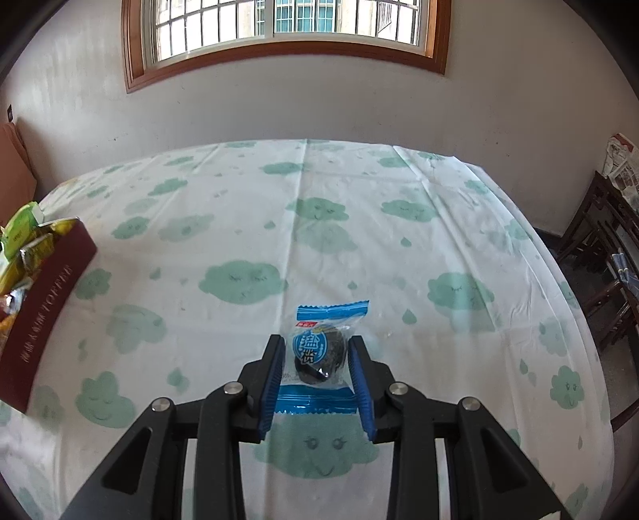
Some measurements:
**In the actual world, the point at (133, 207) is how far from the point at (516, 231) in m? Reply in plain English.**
About 0.544 metres apart.

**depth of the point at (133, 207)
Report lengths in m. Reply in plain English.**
Estimated at 0.274 metres.

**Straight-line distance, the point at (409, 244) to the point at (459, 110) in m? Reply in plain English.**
Roughly 1.093 metres.

